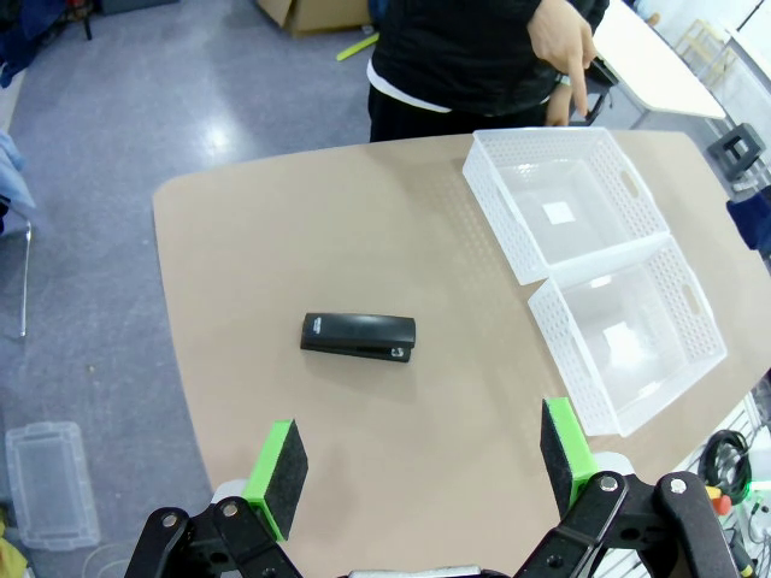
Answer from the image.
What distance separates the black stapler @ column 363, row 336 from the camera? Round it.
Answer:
It's roughly 43 cm from the lens.
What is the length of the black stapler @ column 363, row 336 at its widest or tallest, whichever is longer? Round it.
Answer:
11 cm or so.
